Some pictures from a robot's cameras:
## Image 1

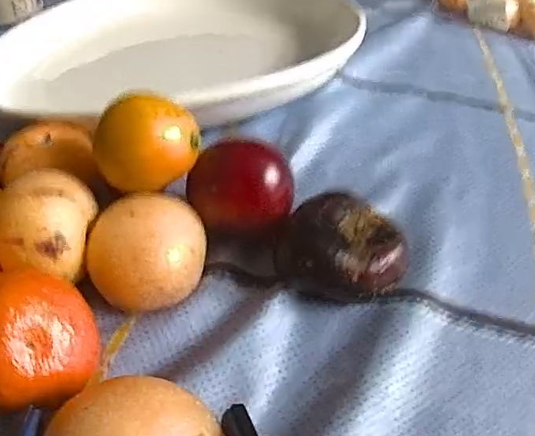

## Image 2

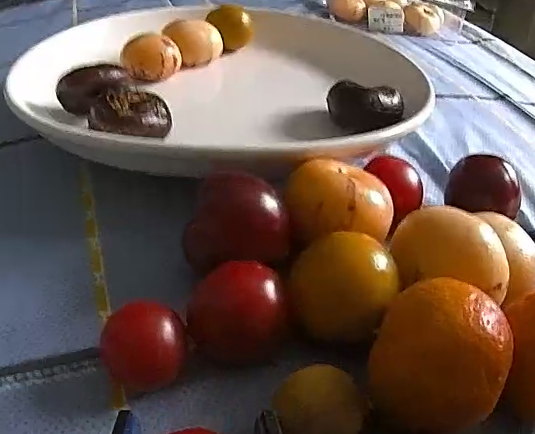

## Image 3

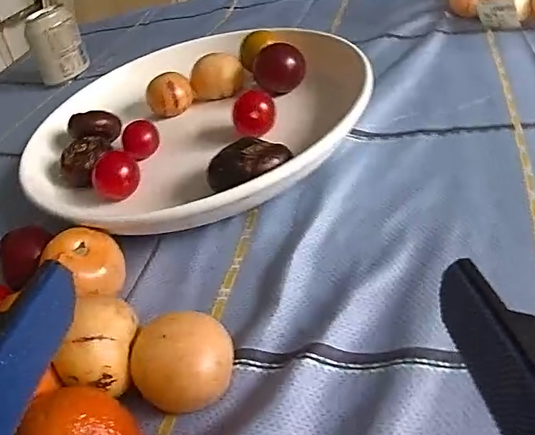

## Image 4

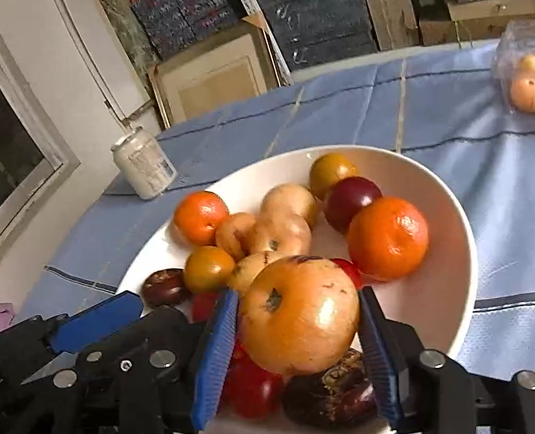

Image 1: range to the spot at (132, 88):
11.0in
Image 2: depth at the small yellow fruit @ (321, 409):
4.6in
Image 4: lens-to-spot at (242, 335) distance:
4.4in
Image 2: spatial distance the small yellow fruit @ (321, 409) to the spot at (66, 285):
4.2in
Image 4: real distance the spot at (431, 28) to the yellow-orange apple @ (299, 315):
47.3in
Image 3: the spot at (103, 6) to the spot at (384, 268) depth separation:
46.6in
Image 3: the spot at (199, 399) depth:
7.0in
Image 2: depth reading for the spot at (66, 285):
6.6in
